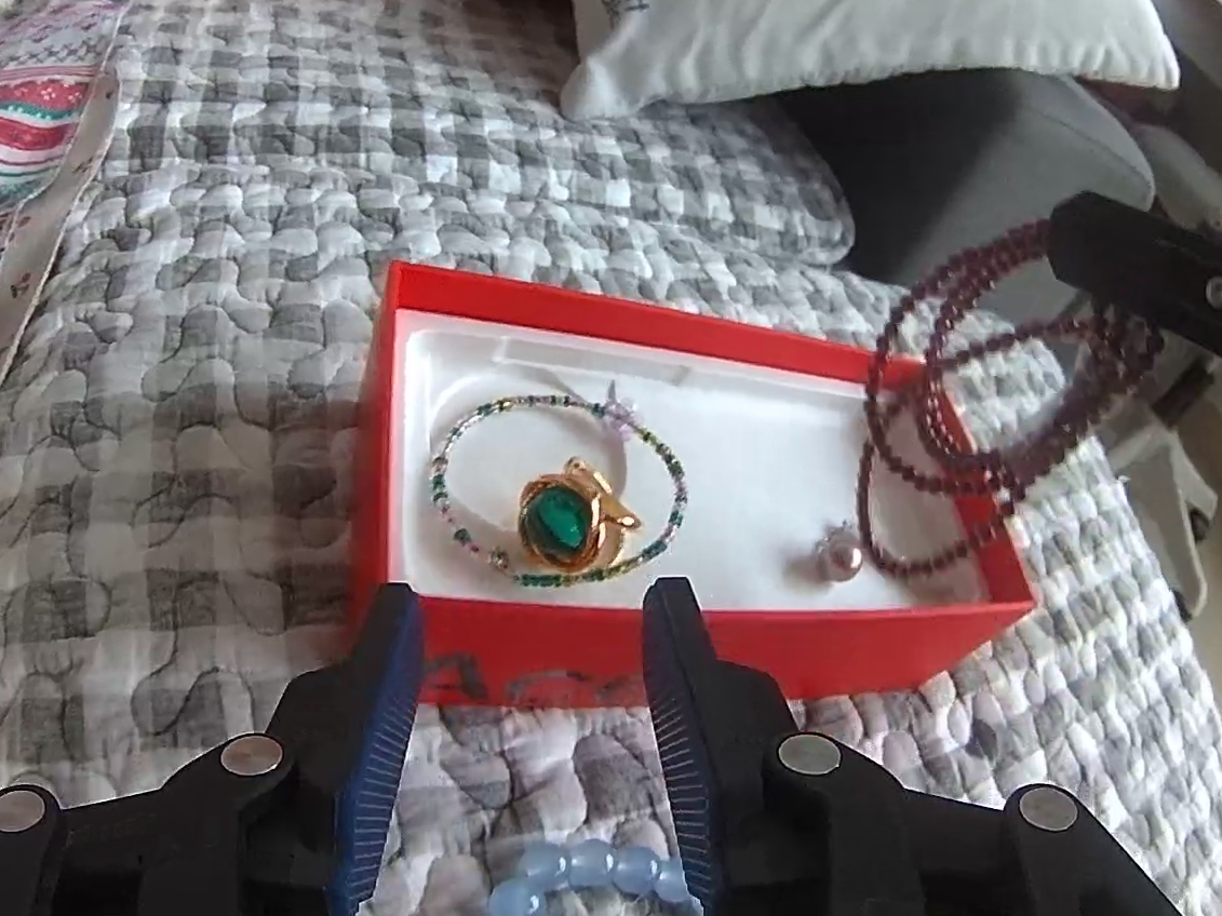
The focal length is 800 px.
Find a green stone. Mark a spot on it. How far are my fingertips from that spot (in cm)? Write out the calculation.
Where the fingertips would meet: pixel (540, 594), depth ~ 13.1 cm
Green stone: pixel (560, 519), depth ~ 16.8 cm
Forward = object depth - fingertip depth = 16.8 - 13.1 = 3.7 cm
Right of the fingertips ~ 0.4 cm
Down from the fingertips ~ -0.7 cm
Total distance = sqrt(forward**2 + right**2 + down**2) = sqrt(3.7**2 + 0.4**2 + (-0.7)**2) = 3.8 cm
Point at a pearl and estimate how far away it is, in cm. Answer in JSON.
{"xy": [632, 865], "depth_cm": 16.3}
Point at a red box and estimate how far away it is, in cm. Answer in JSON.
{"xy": [518, 650], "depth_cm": 15.6}
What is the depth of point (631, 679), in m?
0.177
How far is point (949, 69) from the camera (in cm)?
39.3
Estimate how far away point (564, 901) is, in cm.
15.4
